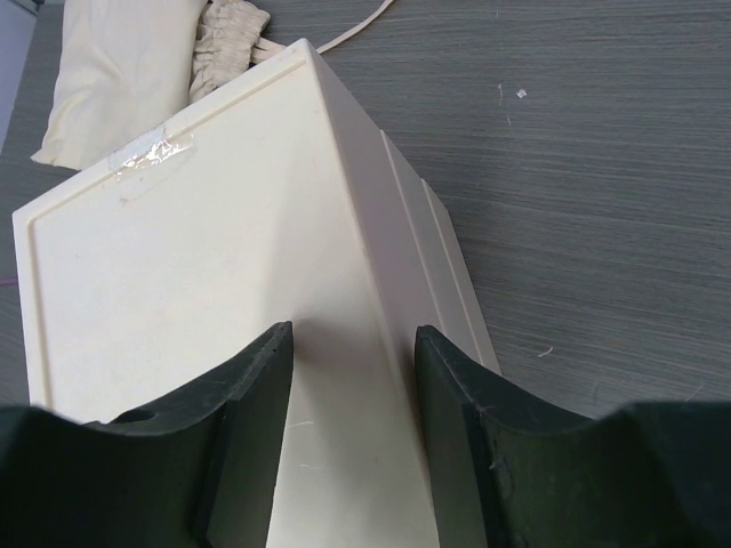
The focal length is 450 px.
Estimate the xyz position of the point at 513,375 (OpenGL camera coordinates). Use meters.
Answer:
(0.119, -0.074, -0.345)

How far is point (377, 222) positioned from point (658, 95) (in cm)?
29.5

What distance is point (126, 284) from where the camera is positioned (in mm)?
183

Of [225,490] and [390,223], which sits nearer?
[225,490]

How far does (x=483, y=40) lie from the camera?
385mm

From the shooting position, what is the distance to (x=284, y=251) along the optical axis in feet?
0.510

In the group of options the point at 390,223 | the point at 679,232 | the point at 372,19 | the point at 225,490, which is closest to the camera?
the point at 225,490

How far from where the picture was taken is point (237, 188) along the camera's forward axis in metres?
0.167

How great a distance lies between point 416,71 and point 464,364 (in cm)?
36.8

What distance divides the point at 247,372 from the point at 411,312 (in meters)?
0.080

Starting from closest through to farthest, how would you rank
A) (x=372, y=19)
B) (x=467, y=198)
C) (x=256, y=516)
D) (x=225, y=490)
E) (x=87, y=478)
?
(x=87, y=478)
(x=225, y=490)
(x=256, y=516)
(x=467, y=198)
(x=372, y=19)

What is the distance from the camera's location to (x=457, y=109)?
0.387 metres

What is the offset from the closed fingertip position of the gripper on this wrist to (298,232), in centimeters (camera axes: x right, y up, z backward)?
(-1.9, 3.4, -0.5)

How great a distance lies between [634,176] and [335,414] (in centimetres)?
30.6

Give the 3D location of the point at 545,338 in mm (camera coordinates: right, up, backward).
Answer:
(141, -45, -339)

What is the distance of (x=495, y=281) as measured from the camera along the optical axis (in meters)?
0.359

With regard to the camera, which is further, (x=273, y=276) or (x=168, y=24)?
(x=168, y=24)

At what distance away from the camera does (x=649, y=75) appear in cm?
33.2

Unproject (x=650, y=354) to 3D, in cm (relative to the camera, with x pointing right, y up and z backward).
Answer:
(20.5, -5.3, -31.2)

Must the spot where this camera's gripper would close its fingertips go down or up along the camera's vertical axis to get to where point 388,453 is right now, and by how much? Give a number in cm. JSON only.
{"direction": "down", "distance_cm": 3.4}

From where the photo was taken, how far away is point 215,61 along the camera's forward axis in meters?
0.460

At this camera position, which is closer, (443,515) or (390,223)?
(443,515)

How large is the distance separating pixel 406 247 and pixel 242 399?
11.9cm

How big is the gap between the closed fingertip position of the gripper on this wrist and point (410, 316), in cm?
2.4

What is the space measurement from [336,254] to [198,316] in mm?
60

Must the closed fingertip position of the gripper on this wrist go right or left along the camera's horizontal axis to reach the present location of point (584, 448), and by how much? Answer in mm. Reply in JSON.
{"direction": "right", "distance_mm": 24}

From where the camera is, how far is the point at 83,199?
0.649 ft
